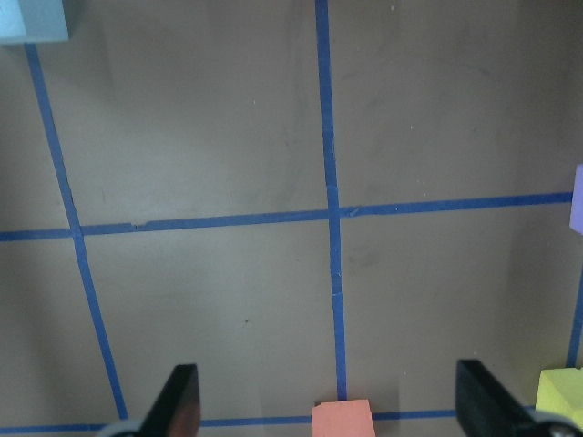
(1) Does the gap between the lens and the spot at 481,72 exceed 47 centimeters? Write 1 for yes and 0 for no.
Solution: 0
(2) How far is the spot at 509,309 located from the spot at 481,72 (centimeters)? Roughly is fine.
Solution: The distance is about 23 centimeters.
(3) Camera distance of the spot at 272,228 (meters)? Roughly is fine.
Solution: I'd say 0.40 meters.
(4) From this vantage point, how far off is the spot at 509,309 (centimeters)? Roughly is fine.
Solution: It's roughly 42 centimeters from the lens.
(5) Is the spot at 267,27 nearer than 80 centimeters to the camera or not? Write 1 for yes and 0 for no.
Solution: 1
